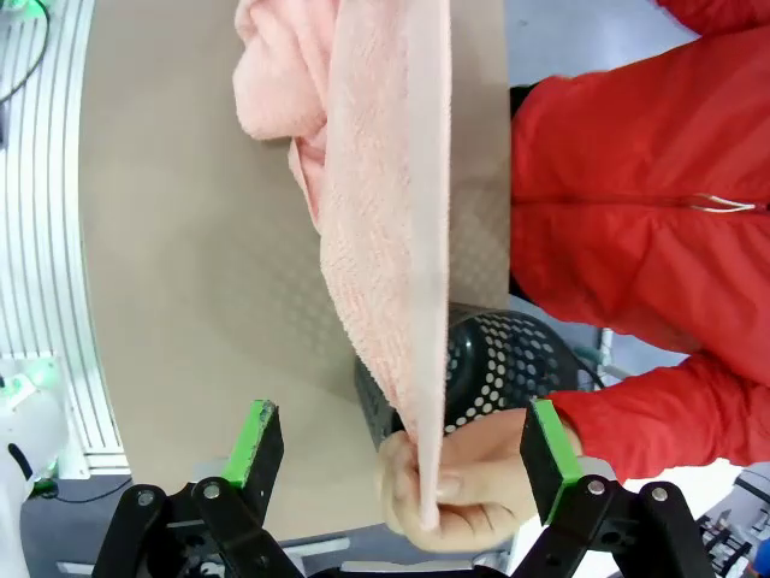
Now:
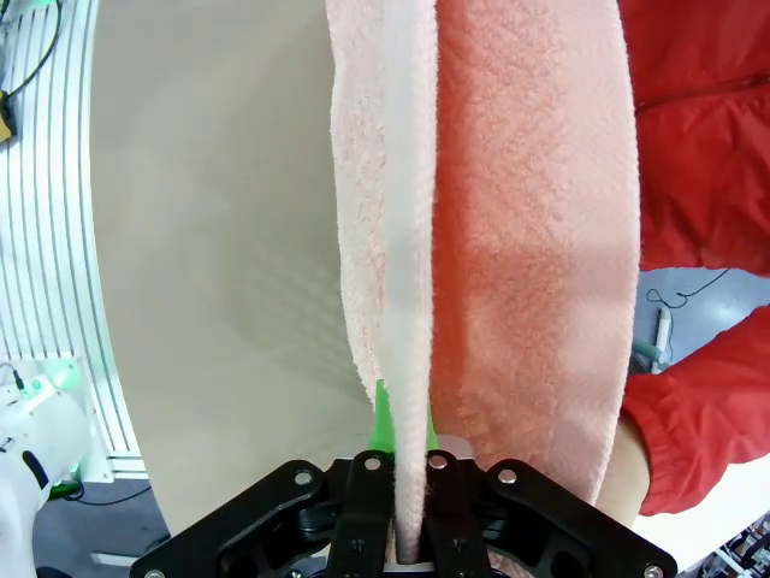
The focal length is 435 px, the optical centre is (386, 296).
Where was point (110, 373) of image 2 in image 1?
[88, 372]
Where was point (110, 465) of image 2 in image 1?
[86, 461]
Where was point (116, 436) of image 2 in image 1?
[93, 433]
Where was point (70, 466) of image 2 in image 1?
[48, 464]
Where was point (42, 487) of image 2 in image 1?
[27, 478]
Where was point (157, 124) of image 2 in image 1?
[145, 139]
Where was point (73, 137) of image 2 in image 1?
[58, 146]
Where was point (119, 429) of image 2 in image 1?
[96, 426]
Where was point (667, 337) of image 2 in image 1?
[610, 346]
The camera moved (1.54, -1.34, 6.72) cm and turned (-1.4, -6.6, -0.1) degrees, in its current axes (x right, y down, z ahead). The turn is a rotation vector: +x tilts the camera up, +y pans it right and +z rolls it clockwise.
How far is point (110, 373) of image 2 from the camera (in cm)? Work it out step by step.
In image 1: (88, 372)
Lens distortion: too large to triangulate
Estimated depth ≈ 59.8 cm
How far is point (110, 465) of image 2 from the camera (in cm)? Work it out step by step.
In image 1: (86, 461)
Lens distortion: too large to triangulate
Estimated depth ≈ 62.8 cm
